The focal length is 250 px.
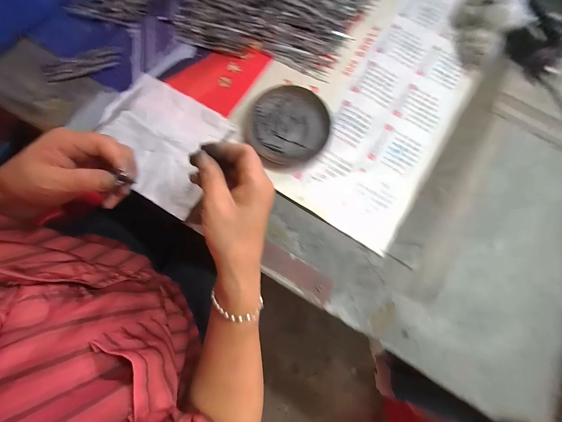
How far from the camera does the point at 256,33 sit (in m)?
0.372

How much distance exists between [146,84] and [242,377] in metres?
0.391

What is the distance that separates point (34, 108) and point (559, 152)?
0.753 m

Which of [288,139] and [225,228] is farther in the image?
[288,139]

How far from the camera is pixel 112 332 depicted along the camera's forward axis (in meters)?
0.224

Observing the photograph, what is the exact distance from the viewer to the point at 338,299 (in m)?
0.300

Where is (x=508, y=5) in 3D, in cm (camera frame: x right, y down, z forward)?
(30.8, -27.7, 33.2)

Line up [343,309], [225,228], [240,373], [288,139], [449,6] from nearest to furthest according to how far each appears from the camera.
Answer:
[225,228]
[240,373]
[343,309]
[288,139]
[449,6]

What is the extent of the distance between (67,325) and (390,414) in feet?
3.008

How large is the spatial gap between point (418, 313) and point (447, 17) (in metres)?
0.460

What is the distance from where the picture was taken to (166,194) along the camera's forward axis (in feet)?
1.022

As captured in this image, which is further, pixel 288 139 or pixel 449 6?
pixel 449 6

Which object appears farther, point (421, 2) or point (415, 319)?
point (421, 2)

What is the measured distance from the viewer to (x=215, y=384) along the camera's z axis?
0.768ft

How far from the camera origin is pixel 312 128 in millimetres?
342

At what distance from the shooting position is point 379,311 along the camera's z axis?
0.300 m

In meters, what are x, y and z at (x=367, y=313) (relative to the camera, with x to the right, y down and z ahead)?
(0.105, 0.124, 0.299)

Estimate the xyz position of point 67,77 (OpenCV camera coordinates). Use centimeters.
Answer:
(-30.9, -19.3, 35.5)

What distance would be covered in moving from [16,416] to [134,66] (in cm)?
40.6

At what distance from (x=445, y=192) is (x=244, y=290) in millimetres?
298

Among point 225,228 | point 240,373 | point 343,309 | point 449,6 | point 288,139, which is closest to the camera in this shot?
point 225,228

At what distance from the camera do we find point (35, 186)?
214 mm

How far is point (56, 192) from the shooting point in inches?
8.73
